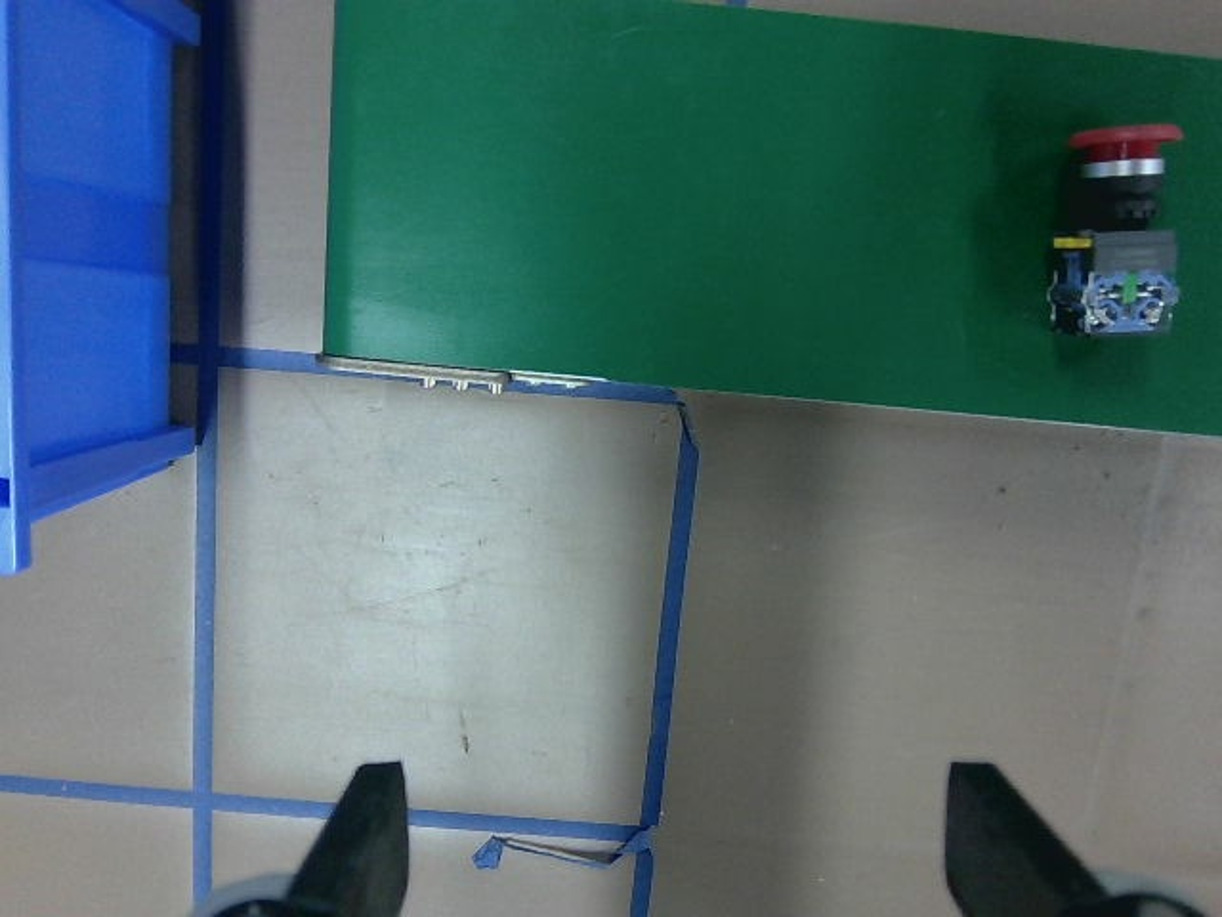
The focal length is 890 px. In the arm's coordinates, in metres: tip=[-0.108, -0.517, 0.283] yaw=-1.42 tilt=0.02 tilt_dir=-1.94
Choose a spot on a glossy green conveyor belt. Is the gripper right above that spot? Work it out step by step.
Glossy green conveyor belt: at (659, 191)
Where the gripper would land: (635, 504)
Gap right in the picture: about 0.011 m
Gap up in the picture: about 0.142 m
Picture right, in the arm's axes = (cos(yaw), sin(yaw)) = (cos(-1.42), sin(-1.42)) = (0.150, -0.989)
Picture up, in the arm's axes = (-sin(yaw), cos(yaw)) = (0.989, 0.150)
Move = gap right * picture right + gap up * picture up = 0.011 * (0.150, -0.989) + 0.142 * (0.989, 0.150) = (0.142, 0.010) m
New position = tip + move = (-0.108, -0.517) + (0.142, 0.010) = (0.034, -0.507) m
Distance to move = sqrt(0.142^2 + 0.010^2) = 0.142 m
Lined up (within 0.02 m)? 0.142 >= 0.02, so no
